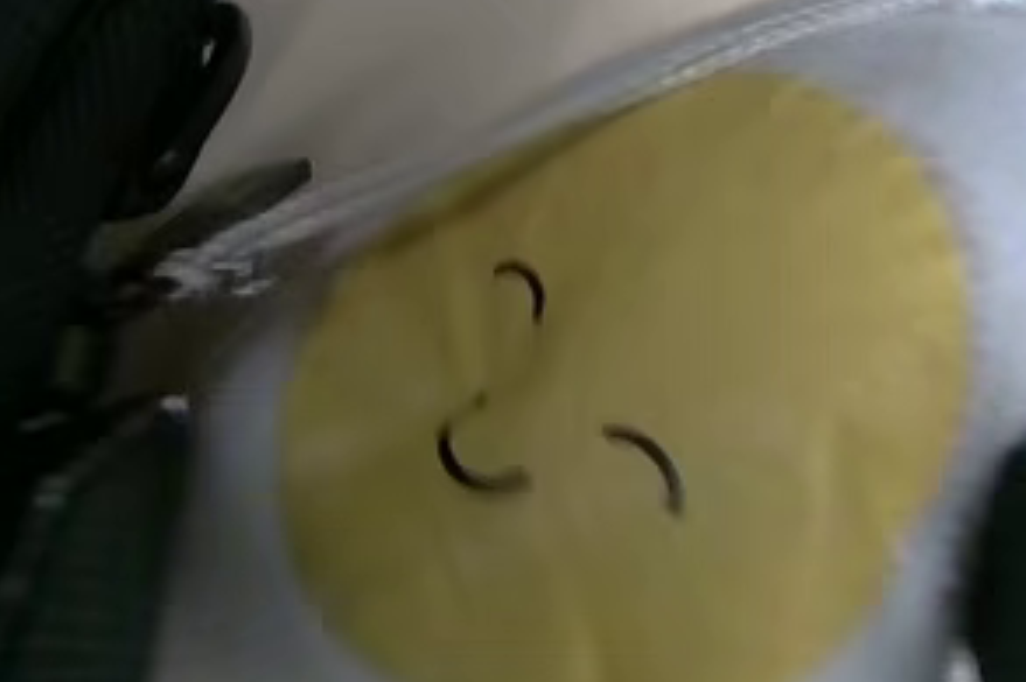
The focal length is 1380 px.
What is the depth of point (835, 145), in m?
0.095
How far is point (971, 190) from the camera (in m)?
0.095
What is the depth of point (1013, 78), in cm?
10.9
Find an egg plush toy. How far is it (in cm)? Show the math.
Pixel: (593, 473)
Edge pixels: (257, 309), (959, 562)
Size in pixels = sqrt((959 - 257)**2 + (562 - 309)**2) = 746 px
Real size ~ 5.2 cm
Depth = focal length * real size / size in pixels = 1380 * 5.2 / 746 = 9.6 cm
